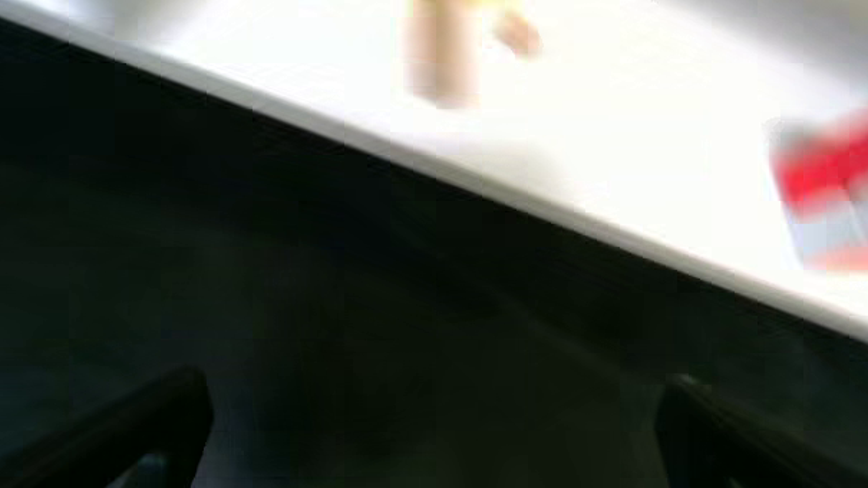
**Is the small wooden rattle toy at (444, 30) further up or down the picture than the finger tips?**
Up

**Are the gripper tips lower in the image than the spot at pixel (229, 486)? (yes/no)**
No

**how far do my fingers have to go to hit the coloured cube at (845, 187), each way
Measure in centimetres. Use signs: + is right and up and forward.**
15.7, 0.4, 9.7

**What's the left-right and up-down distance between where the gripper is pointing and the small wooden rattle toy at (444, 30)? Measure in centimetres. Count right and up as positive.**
0.1, 5.7

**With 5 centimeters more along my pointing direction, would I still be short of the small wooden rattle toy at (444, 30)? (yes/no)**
Yes

